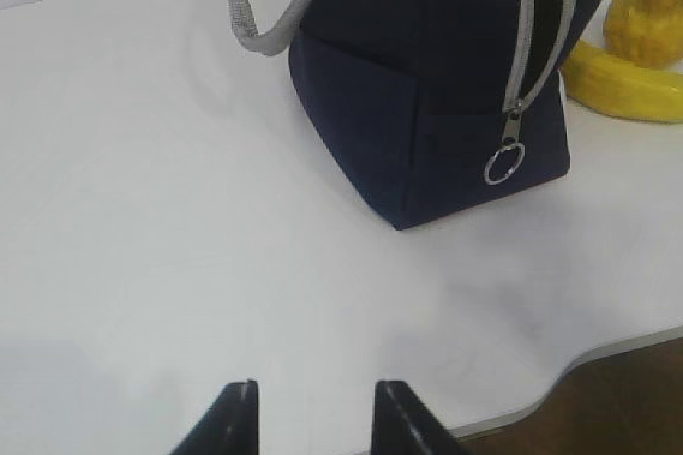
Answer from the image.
Question: If this shot were displayed mirrored, like a selfie preview, is the banana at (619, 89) on the left or right of the grey webbing handle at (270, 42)?
Answer: left

Question: Is a right pan the correct fix for the banana being off-centre?
Answer: yes

